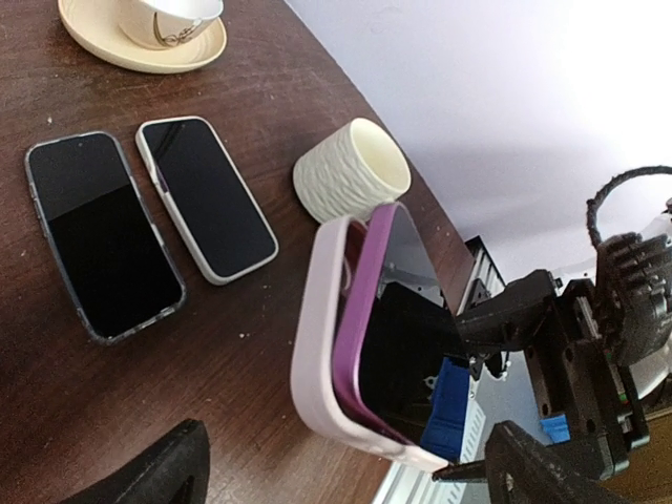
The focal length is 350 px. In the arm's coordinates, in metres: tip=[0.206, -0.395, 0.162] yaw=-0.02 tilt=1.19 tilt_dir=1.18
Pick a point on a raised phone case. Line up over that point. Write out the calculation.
Raised phone case: pixel (316, 326)
Going straight down, the gripper lands at: (349, 446)
Gap right in the image ≈ -0.026 m
Gap up in the image ≈ 0.025 m
Image right, in the arm's axes = (cos(yaw), sin(yaw)) = (cos(-0.02), sin(-0.02)) = (1.000, -0.020)
Image up, in the arm's axes = (-sin(yaw), cos(yaw)) = (0.020, 1.000)
Move = gap right × image right + gap up × image up = -0.026 × (1.000, -0.020) + 0.025 × (0.020, 1.000) = (-0.025, 0.026) m
Target = tip + move = (0.206, -0.395) + (-0.025, 0.026) = (0.181, -0.369) m
Distance to move = √((-0.025)² + 0.026²) = 0.036 m
Lined up to begin with (within 0.02 m)? 0.036 ≥ 0.02, so no
